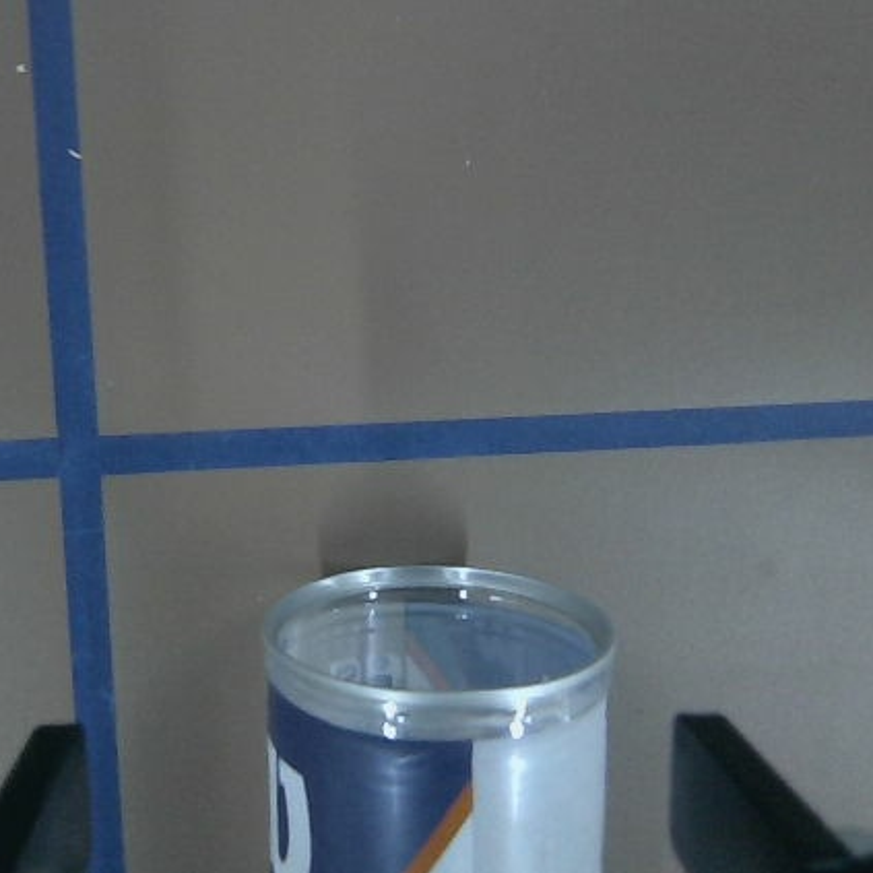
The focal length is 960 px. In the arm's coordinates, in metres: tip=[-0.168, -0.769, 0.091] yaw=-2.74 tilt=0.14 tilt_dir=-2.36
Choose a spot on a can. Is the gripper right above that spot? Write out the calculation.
Can: pixel (405, 727)
Spot straight below the gripper: (349, 691)
Error right in the image ≈ 0.009 m
Error up in the image ≈ -0.006 m
Image right, in the arm's axes = (cos(yaw), sin(yaw)) = (cos(-2.74), sin(-2.74)) = (-0.920, -0.391)
Image up, in the arm's axes = (-sin(yaw), cos(yaw)) = (0.391, -0.920)
Move = error right * image right + error up * image up = 0.009 * (-0.920, -0.391) + (-0.006) * (0.391, -0.920) = (-0.011, 0.002) m
Goal = tip + move = (-0.168, -0.769) + (-0.011, 0.002) = (-0.179, -0.767) m
Length of the move = sqrt((-0.011)^2 + 0.002^2) = 0.011 m
Lined up (within 0.02 m)? 0.011 < 0.02, so yes
